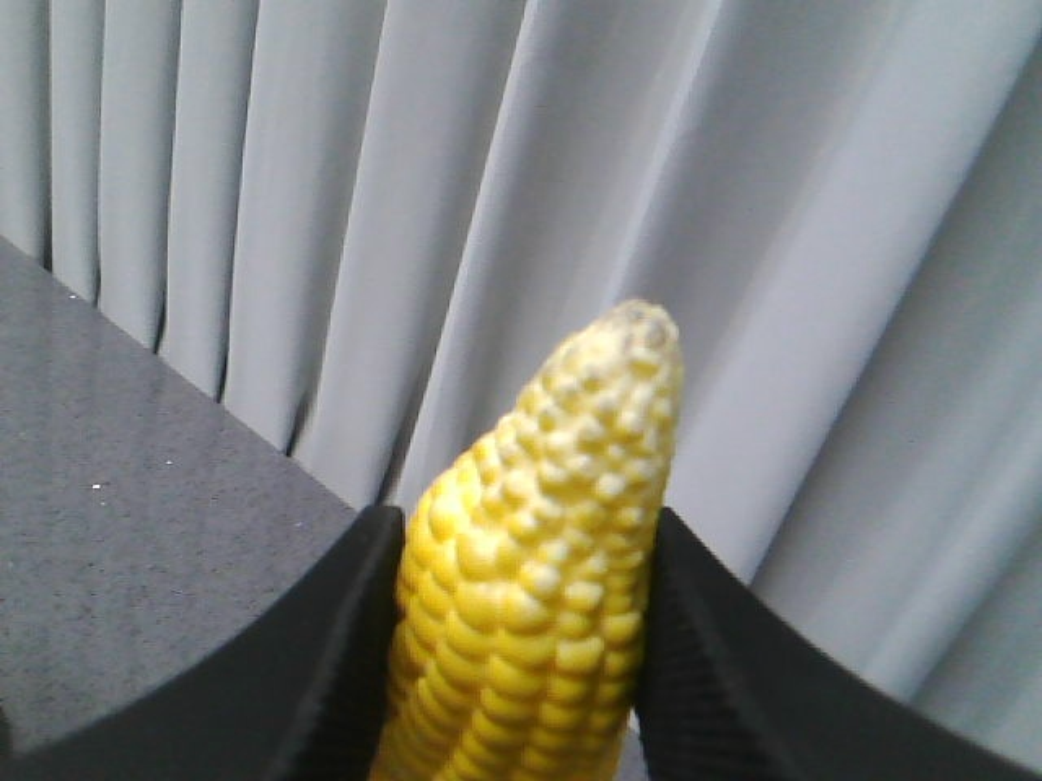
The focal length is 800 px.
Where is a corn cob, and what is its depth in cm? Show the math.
Position in the image: (523, 586)
Edge pixels: (408, 526), (648, 562)
Span in pixels = √((648 - 408)² + (562 - 526)²) = 243 px
True span ≈ 3.1 cm
Distance = focal length × true span / span in pixels = 800 × 3.1 / 243 = 10.2 cm
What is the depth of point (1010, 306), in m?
0.449
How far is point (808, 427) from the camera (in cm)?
51.4
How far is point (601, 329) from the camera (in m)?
0.097
